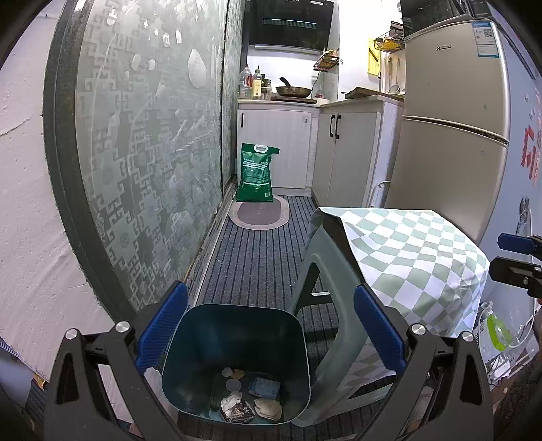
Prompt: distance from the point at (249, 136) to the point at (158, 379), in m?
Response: 1.49

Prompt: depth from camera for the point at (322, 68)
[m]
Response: 1.37

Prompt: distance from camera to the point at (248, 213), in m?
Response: 1.34

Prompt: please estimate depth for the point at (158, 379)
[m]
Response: 0.28

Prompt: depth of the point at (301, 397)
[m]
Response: 0.25

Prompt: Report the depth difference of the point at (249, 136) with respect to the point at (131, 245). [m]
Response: 1.09

